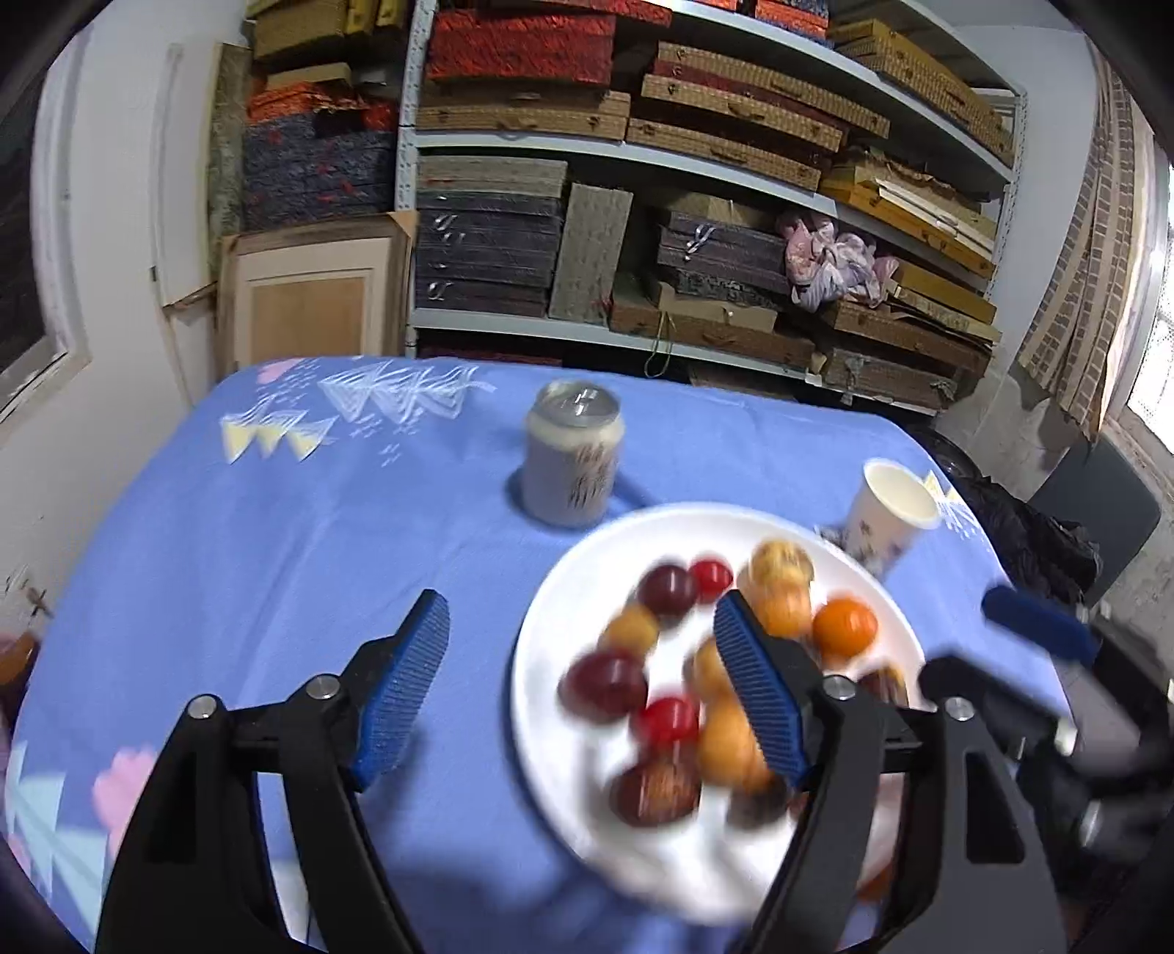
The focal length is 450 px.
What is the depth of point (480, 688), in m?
0.218
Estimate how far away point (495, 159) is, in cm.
92.6
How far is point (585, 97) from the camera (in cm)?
78.8
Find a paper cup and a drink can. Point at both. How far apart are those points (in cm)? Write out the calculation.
Paper cup: at (882, 531), depth: about 26.8 cm
Drink can: at (572, 422), depth: about 27.2 cm
Gap across the image: about 23.1 cm
Depth gap = 27.2 - 26.8 = 0.4 cm
Total distance = sqrt(gap across the image^2 + depth gap^2) = sqrt(23.1^2 + 0.4^2) = 23.1 cm
